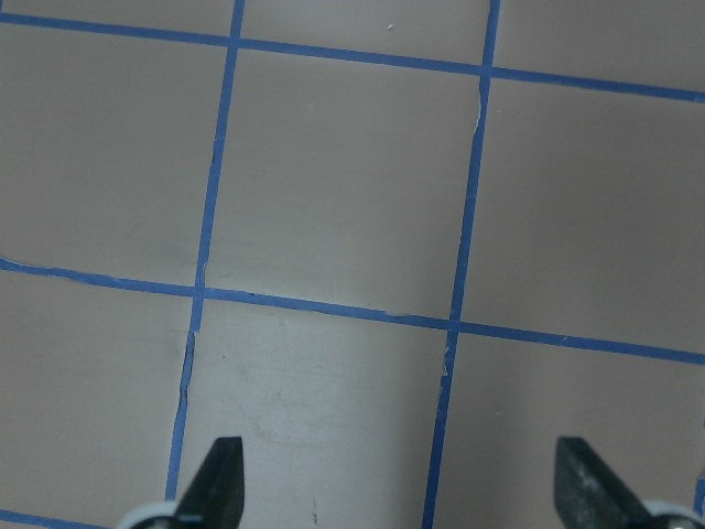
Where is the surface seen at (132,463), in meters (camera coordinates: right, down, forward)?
(-0.213, 0.189, 0.482)

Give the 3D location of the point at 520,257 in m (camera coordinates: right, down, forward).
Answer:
(0.151, -0.006, 0.472)

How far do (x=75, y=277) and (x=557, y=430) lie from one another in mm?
476

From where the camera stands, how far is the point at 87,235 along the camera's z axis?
0.489 m

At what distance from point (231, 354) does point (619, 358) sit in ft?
1.178

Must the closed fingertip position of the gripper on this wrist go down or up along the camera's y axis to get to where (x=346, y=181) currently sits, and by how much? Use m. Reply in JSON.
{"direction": "up", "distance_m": 0.136}

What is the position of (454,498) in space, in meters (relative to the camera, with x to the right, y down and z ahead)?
(0.089, 0.217, 0.470)

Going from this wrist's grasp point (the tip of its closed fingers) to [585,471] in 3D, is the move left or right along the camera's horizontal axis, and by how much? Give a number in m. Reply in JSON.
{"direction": "right", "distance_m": 0.045}

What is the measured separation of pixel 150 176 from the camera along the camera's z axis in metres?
0.488

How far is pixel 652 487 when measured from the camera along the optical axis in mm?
463

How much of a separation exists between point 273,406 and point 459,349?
0.182 m

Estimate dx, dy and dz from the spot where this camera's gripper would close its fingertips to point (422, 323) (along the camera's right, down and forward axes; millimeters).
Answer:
(49, -3, 314)

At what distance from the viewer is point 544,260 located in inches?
18.55

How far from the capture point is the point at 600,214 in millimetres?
470

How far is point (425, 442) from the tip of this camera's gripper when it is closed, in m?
0.333

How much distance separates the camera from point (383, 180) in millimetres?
479

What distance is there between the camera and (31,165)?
49.2cm

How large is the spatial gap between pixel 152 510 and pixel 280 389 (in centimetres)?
16.4

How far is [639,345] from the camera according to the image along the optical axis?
46.6 cm

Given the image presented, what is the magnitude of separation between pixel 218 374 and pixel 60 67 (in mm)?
335

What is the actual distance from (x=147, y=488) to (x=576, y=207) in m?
0.481

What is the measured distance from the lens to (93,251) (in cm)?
48.8
